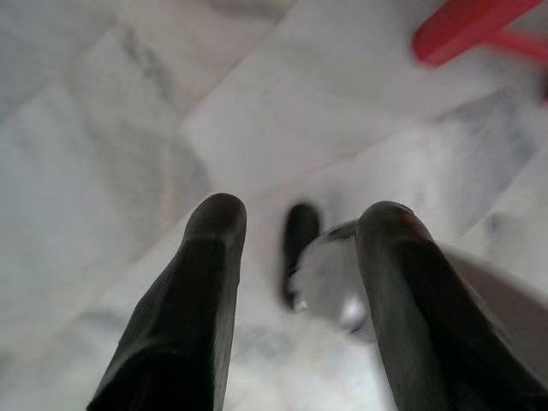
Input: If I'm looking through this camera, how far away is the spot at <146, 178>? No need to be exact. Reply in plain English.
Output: In this image, the depth of the spot at <146, 178> is roughly 59 cm.
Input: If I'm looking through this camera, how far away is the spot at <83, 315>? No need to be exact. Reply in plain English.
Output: In this image, the depth of the spot at <83, 315> is roughly 58 cm.
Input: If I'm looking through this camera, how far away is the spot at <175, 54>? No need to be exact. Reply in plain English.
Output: In this image, the depth of the spot at <175, 54> is roughly 60 cm.
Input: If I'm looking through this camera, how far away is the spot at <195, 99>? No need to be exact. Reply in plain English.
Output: In this image, the depth of the spot at <195, 99> is roughly 60 cm.
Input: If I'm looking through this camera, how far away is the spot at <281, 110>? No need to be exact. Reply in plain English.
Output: In this image, the depth of the spot at <281, 110> is roughly 62 cm.
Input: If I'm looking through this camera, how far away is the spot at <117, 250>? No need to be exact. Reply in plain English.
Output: In this image, the depth of the spot at <117, 250> is roughly 59 cm.
